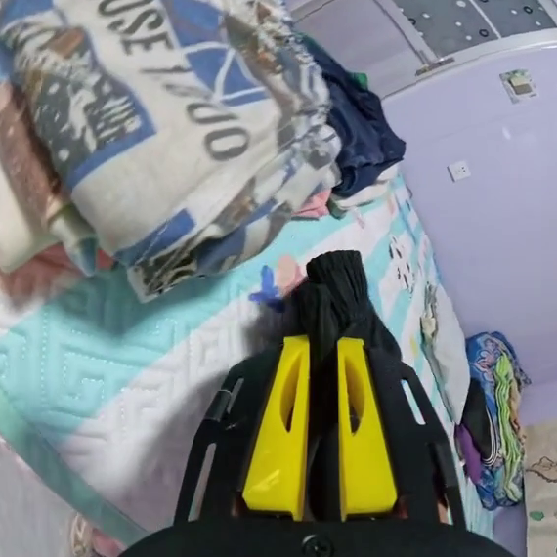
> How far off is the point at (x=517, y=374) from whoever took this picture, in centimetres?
~136.3 centimetres
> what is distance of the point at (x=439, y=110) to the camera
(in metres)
~1.282 metres
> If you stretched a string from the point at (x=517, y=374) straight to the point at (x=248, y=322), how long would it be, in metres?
~2.112 metres
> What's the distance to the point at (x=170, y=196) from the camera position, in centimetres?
~9.0 centimetres
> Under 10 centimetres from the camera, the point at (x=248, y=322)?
Nope
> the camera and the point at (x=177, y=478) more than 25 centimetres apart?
Nope
